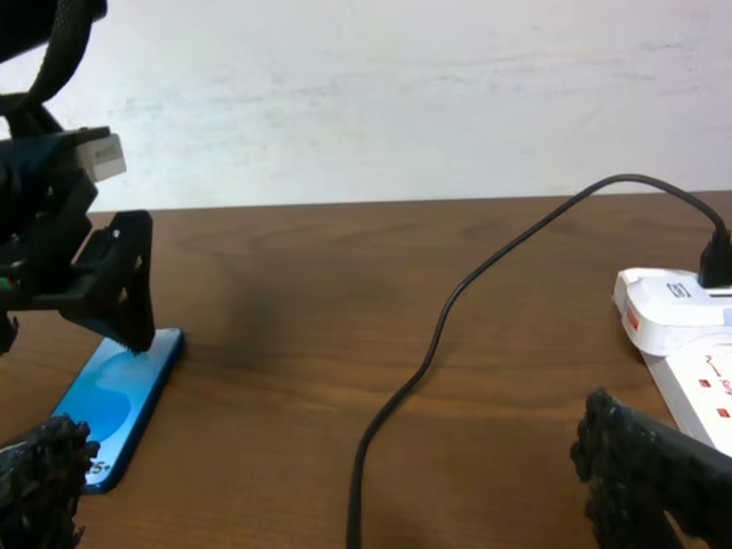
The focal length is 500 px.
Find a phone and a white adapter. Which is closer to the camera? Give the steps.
Phone: pixel (110, 398), depth ≈ 36.1 cm
White adapter: pixel (685, 319), depth ≈ 28.4 cm
Depths: 28.4 < 36.1
Answer: white adapter
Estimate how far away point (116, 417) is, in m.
0.342
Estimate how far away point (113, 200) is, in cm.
71.6
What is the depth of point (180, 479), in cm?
30.2
